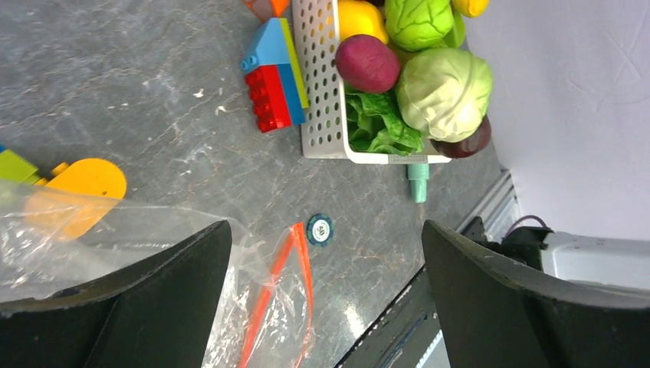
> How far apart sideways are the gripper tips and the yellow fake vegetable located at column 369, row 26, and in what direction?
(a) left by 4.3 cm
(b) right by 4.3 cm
(b) right by 4.3 cm
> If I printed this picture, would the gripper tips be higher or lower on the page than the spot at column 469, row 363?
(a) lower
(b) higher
(b) higher
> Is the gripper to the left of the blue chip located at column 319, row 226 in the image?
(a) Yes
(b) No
(b) No
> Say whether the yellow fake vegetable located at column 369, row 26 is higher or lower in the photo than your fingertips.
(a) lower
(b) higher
(b) higher
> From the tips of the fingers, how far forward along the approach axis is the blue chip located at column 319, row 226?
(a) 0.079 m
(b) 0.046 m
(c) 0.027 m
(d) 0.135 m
(d) 0.135 m
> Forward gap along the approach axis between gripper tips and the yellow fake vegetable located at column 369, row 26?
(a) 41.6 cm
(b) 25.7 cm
(b) 25.7 cm
